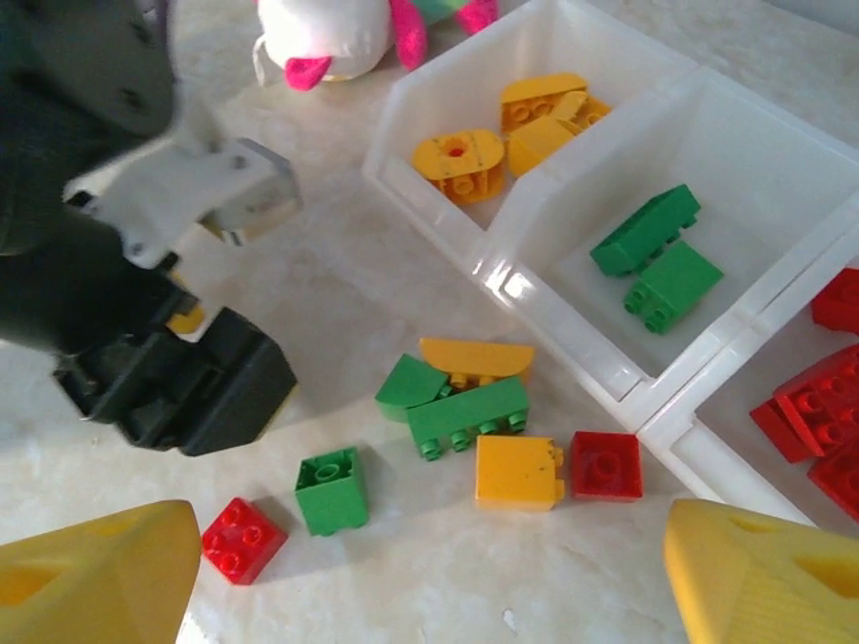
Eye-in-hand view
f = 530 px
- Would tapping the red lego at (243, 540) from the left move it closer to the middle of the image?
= yes
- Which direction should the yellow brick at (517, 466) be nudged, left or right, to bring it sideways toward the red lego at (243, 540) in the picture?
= left
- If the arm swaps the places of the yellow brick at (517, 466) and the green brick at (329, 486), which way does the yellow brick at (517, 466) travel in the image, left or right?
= left
